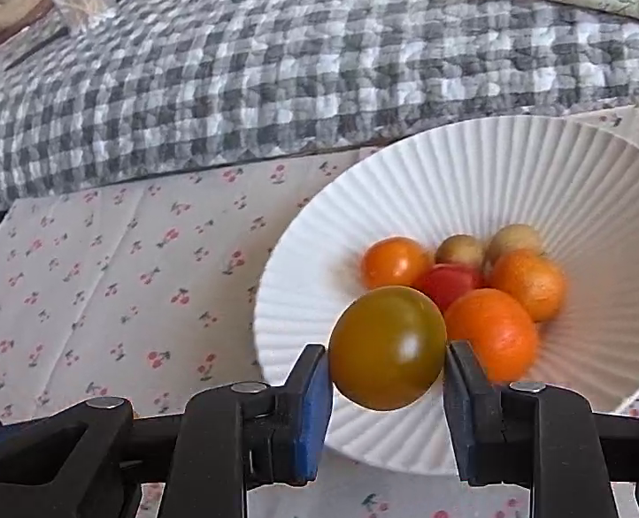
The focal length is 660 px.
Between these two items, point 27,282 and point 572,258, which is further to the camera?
point 27,282

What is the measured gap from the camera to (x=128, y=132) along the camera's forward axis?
0.539 meters

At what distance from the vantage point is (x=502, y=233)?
32.3cm

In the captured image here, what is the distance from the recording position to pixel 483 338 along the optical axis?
26.2cm

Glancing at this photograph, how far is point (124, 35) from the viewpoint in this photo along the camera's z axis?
61.6 cm

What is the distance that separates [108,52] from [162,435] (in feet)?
1.929

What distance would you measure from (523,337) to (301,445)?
0.185 m

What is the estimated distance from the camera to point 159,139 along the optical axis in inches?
20.59

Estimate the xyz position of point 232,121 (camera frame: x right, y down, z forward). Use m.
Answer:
(-0.067, -0.104, 0.494)

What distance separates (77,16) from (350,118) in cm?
43.7

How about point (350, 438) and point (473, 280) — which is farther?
point (473, 280)

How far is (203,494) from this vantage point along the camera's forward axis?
2.82 inches

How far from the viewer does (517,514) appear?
25.1cm

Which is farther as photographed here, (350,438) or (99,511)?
(350,438)

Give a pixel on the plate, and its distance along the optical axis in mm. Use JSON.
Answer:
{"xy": [619, 198], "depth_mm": 303}

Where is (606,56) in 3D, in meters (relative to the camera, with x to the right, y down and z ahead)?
(0.182, -0.129, 0.379)

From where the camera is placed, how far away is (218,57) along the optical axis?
20.38 inches

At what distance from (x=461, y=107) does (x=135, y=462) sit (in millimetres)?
370

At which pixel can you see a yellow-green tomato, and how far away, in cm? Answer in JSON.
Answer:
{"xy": [388, 347], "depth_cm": 13.5}
